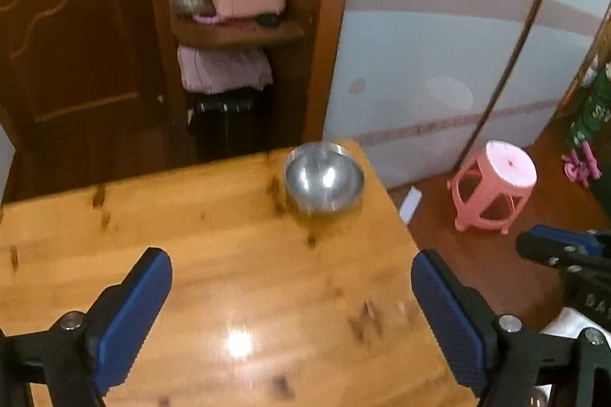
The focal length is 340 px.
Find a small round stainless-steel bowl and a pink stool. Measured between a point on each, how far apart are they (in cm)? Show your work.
Small round stainless-steel bowl: at (324, 180), depth ~ 47.2 cm
Pink stool: at (503, 166), depth ~ 107.4 cm
Difference in the image plane ~ 75.7 cm
Depth difference = 107.4 - 47.2 = 60.2 cm
Distance = sqrt(difference in the image plane**2 + depth difference**2) = sqrt(75.7**2 + 60.2**2) = 96.7 cm
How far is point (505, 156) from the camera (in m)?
1.11
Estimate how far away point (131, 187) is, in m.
0.48
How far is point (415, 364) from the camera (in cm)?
33.4
